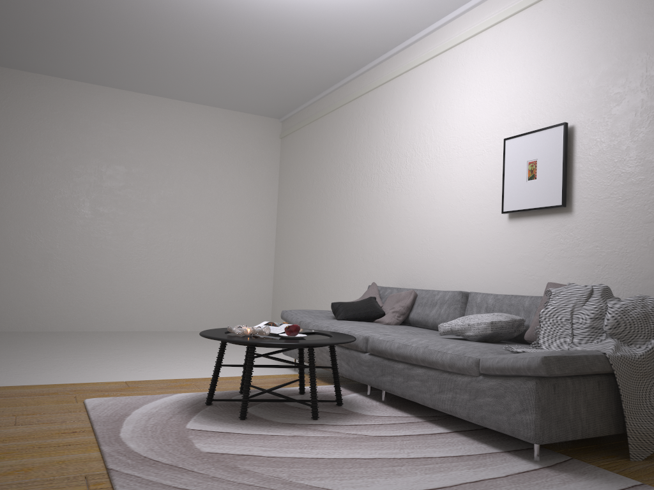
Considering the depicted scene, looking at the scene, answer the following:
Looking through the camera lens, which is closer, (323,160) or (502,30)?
(502,30)

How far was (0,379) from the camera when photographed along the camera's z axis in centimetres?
396

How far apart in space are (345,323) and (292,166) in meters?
4.20

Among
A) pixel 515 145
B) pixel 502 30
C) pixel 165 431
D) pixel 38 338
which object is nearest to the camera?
pixel 165 431

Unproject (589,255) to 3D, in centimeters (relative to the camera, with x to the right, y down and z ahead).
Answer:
(155, 6, 364)

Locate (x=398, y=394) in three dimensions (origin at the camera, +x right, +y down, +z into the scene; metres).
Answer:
(0.30, 0.90, 3.40)

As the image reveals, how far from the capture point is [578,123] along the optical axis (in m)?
3.79

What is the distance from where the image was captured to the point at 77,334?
6.93 meters

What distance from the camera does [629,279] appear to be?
339cm

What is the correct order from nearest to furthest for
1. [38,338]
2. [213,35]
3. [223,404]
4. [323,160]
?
[223,404] < [213,35] < [38,338] < [323,160]

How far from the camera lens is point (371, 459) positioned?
2464 mm

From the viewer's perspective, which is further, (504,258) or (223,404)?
(504,258)

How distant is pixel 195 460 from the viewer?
2342mm

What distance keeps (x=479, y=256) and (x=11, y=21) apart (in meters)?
5.08

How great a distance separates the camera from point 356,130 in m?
6.54

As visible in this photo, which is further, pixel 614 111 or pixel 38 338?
pixel 38 338

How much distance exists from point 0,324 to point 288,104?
456 centimetres

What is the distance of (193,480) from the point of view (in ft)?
6.94

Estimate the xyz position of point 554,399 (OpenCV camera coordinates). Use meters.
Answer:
(0.91, 0.69, 2.53)

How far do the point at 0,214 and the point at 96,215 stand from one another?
107cm

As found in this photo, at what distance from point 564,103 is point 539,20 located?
725 mm

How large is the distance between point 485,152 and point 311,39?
2.30 m

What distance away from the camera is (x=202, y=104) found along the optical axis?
8.08m
